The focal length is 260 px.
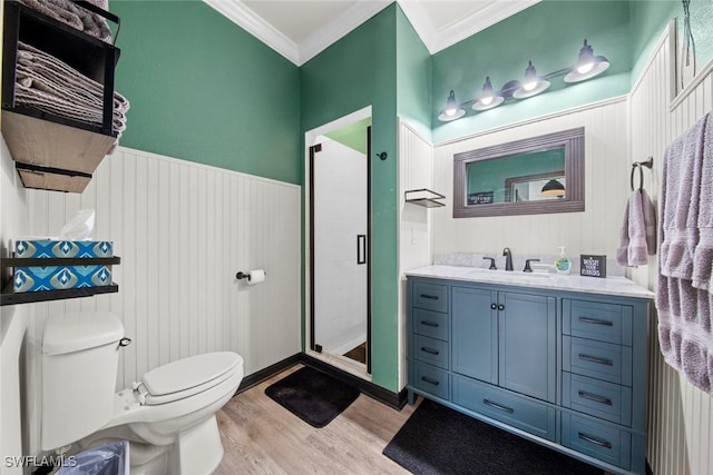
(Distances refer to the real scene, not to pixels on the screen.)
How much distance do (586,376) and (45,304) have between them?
2612 mm

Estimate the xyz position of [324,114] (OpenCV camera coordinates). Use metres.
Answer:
(-0.28, -1.11, 2.29)

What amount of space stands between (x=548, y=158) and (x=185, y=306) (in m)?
2.74

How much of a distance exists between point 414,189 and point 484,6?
60.2 inches

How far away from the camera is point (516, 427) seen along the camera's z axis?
4.75 ft

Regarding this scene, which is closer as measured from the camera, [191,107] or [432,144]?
[191,107]

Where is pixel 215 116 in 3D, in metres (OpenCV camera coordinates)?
(-1.03, -0.89, 1.88)

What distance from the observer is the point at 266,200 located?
7.11 feet

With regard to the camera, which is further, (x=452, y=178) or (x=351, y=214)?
(x=351, y=214)

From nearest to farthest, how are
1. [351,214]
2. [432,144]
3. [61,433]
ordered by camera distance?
1. [61,433]
2. [432,144]
3. [351,214]

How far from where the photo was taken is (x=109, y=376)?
1.01 m

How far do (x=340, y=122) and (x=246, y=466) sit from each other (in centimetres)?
238

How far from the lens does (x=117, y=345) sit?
102cm

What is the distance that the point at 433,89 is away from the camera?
7.76ft

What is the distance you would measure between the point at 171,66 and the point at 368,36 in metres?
1.41

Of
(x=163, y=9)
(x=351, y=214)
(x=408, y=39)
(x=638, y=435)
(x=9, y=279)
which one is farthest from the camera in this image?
(x=351, y=214)

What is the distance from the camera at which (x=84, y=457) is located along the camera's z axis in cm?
93

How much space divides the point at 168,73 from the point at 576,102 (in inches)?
108

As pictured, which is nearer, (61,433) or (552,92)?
(61,433)

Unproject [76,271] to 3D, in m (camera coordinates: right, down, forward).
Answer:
(-0.78, 0.10, 0.71)

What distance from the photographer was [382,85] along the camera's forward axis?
1914 mm

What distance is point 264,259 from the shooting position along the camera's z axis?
215 cm

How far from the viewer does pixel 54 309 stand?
1209mm
